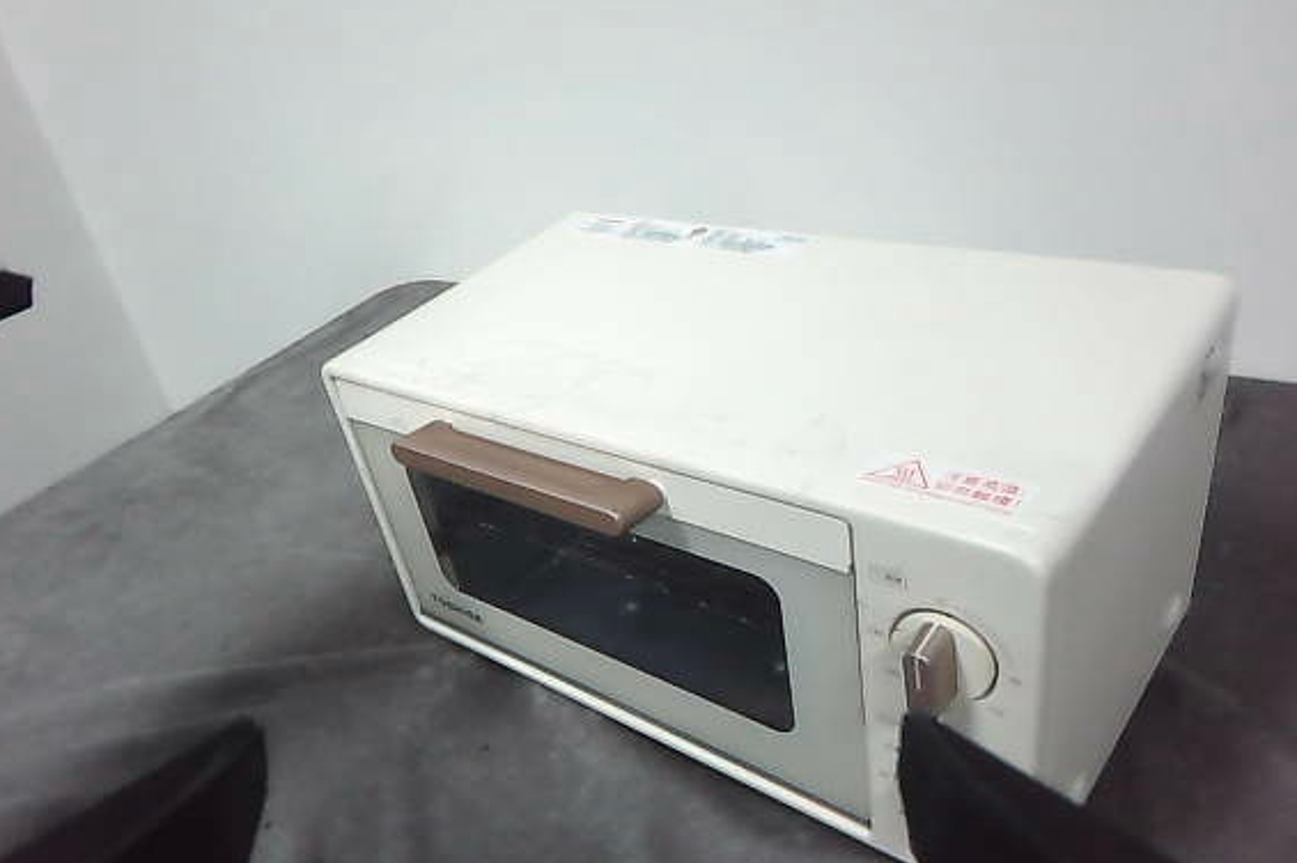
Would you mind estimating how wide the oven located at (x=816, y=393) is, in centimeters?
26.7 cm
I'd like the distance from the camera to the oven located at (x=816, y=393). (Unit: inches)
15.7 in
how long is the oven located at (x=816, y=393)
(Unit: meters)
0.394 m
